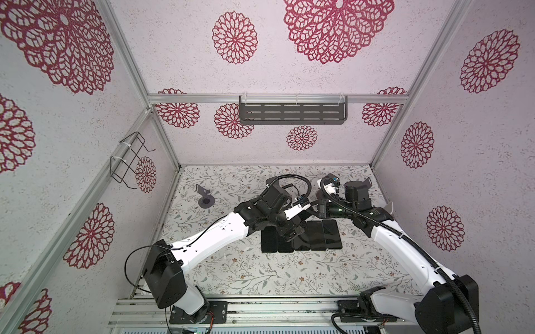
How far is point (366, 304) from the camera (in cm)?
66.5
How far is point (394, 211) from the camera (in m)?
1.090
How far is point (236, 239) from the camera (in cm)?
53.2
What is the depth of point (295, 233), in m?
0.676
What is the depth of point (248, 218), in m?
0.538
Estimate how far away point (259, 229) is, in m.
0.573
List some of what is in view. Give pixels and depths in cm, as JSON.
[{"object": "black phone on purple stand", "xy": [269, 243], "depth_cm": 92.3}, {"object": "far left grey stand", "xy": [207, 201], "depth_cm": 106.4}, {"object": "white phone stand", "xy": [389, 207], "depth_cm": 91.1}]
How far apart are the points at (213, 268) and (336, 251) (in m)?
0.530
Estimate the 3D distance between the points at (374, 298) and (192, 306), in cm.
54.9
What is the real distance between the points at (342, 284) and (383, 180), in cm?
68.1
